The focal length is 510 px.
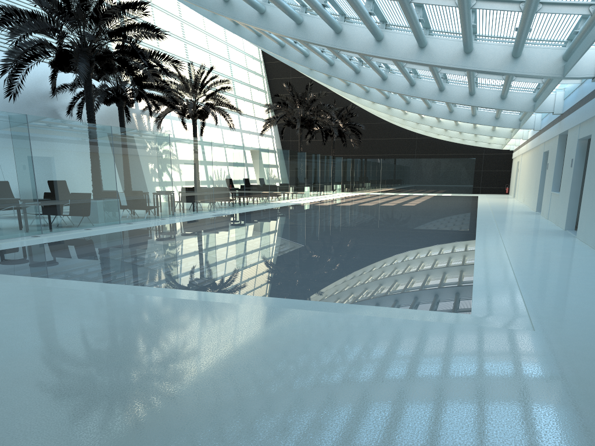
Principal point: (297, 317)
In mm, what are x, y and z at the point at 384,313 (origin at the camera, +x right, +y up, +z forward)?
(913, 41, 5324)

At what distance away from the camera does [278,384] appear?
344 cm

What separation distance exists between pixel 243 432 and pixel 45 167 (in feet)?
37.5

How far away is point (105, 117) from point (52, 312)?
2116cm

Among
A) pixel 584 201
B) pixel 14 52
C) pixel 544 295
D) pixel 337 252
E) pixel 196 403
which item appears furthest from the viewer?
pixel 14 52

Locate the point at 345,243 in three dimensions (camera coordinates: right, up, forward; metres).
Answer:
(1.04, 1.61, 10.98)

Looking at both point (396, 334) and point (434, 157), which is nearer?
point (396, 334)

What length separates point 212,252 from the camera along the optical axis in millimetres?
9520

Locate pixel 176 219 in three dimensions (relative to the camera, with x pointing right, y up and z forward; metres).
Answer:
(-3.87, 3.13, 16.27)

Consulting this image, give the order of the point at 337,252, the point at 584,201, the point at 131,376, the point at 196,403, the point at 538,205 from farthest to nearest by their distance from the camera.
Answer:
the point at 538,205
the point at 584,201
the point at 337,252
the point at 131,376
the point at 196,403

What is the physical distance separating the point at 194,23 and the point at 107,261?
29.6 meters

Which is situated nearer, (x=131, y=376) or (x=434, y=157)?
(x=131, y=376)

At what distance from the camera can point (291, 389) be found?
3355 millimetres

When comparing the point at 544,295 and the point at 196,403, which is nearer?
the point at 196,403

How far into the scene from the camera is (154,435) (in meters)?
2.76

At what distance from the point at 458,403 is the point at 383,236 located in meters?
9.39

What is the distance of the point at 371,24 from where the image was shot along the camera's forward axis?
997 cm

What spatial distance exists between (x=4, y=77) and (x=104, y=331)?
18.7 meters

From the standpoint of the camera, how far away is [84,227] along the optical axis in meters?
13.2

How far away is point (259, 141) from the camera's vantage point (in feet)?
129

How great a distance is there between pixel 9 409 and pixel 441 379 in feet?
9.15

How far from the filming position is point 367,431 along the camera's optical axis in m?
2.80

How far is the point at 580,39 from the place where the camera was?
28.0 ft
